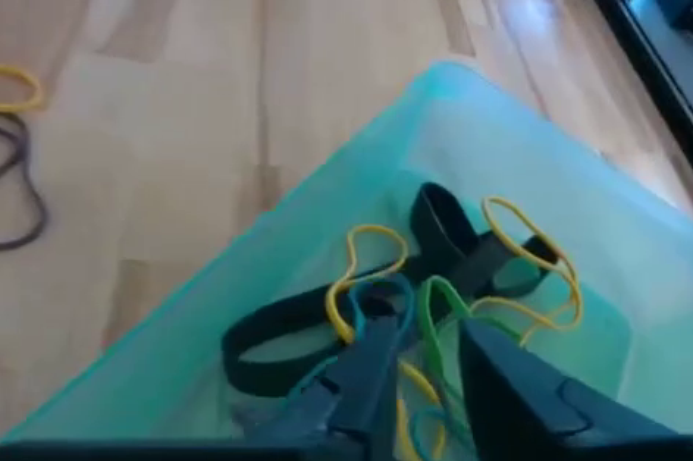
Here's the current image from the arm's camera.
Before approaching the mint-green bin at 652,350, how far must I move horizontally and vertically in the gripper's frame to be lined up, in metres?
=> right by 0.136 m / down by 0.087 m
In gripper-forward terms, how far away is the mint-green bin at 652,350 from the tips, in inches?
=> 5.5 in
